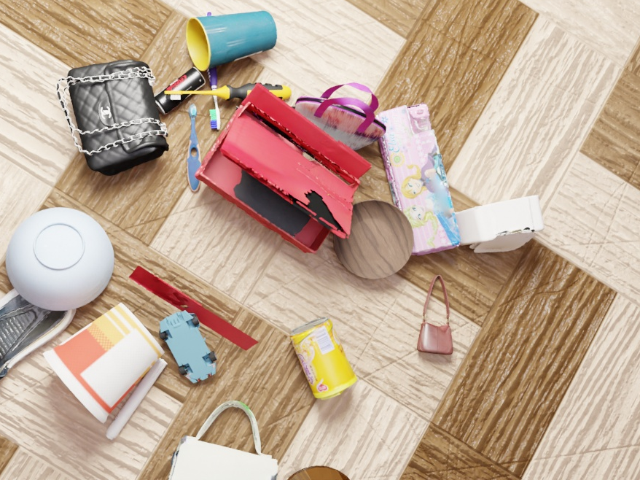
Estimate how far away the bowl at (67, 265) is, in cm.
92.8
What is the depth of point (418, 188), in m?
0.989
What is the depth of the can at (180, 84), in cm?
101.1
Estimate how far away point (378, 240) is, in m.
0.996
